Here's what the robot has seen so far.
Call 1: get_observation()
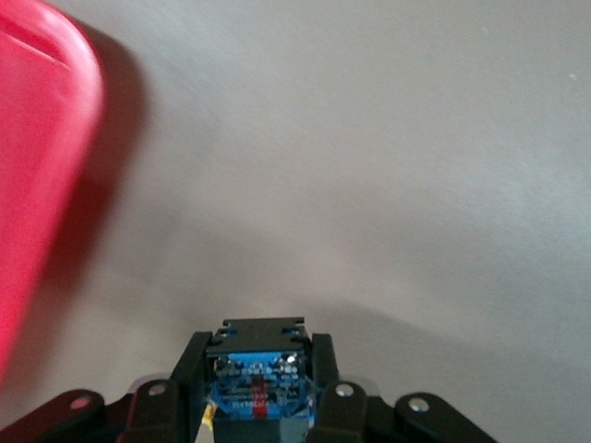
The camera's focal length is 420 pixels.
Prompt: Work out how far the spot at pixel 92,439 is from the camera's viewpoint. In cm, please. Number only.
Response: 10.4

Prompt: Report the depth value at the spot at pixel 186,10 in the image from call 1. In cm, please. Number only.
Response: 20.3

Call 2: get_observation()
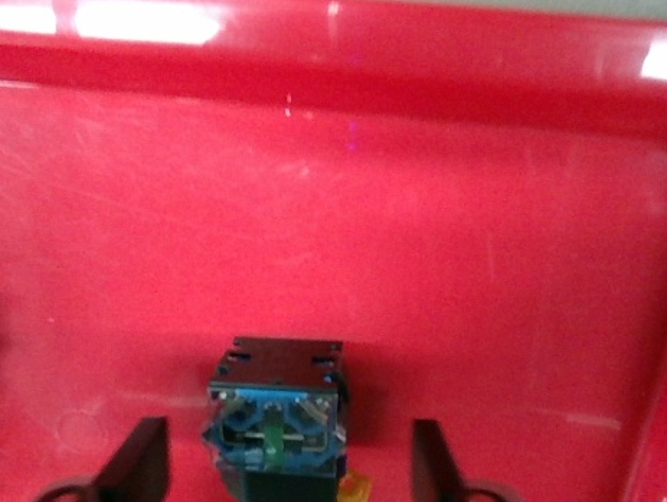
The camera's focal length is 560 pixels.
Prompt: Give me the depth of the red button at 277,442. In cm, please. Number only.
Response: 14.1

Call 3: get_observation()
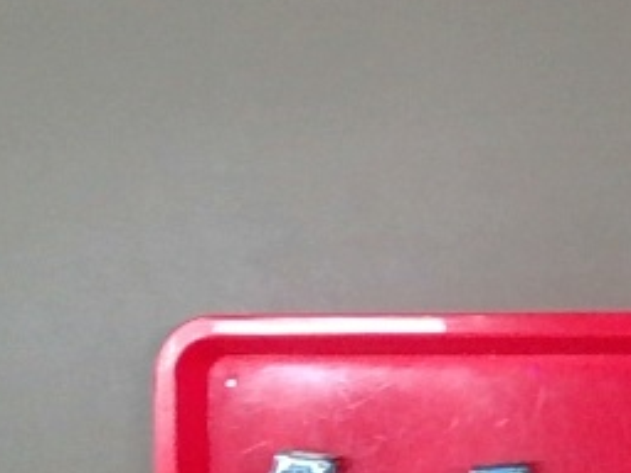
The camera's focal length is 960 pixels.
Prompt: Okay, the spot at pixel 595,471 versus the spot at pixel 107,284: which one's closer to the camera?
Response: spot at pixel 595,471

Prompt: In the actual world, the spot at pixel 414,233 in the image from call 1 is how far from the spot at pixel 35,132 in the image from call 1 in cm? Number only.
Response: 20.7

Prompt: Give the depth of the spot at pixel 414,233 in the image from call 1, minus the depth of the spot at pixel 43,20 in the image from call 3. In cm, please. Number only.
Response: -43.9

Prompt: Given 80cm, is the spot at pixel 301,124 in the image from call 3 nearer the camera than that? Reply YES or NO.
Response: YES

